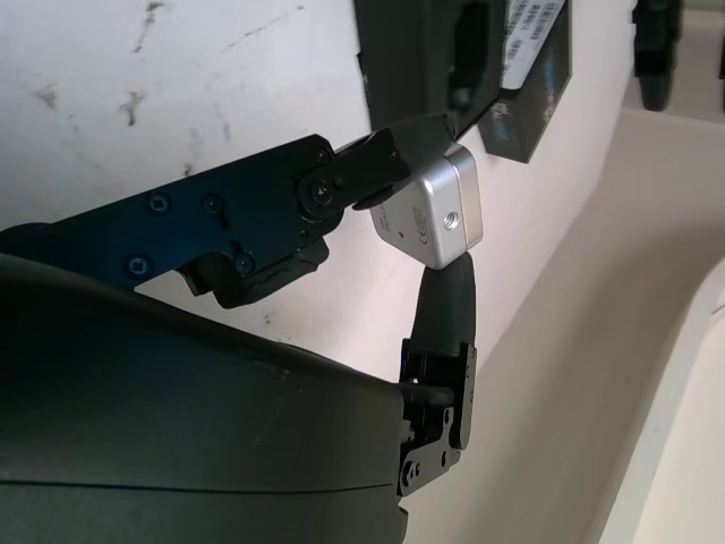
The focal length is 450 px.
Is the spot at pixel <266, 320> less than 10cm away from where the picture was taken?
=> no
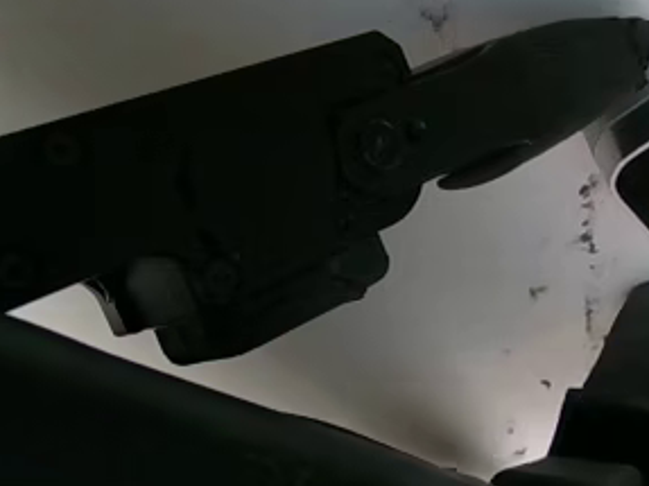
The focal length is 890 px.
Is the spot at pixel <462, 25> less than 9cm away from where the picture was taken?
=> no
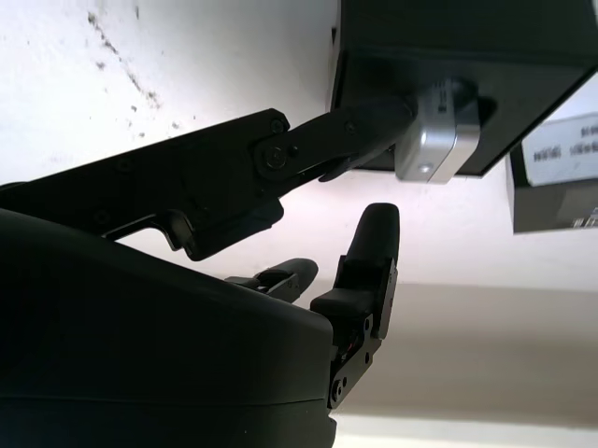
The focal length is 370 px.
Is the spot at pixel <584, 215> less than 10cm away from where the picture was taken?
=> no
